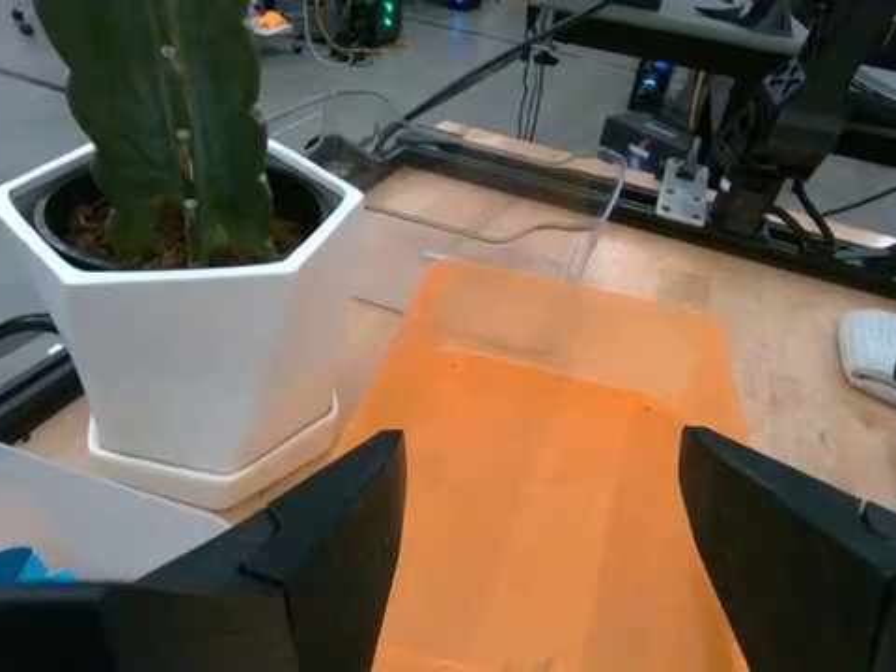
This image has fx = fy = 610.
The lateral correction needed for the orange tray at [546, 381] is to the right.
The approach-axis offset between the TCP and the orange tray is 27.5 centimeters.
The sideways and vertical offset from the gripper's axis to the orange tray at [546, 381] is 3.1 centimeters right and 10.7 centimeters down.
